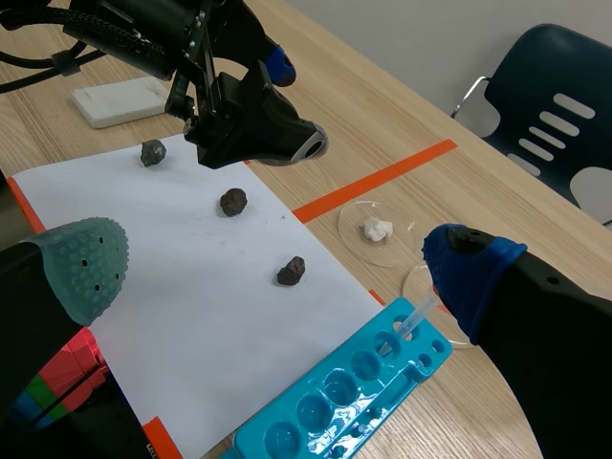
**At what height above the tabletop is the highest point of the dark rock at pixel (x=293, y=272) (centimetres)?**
2.2 centimetres

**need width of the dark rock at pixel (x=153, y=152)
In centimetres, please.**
2.3 centimetres

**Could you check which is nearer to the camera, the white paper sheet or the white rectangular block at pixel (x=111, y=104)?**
The white paper sheet

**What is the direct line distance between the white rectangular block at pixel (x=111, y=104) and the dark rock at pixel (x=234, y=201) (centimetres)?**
20.1 centimetres

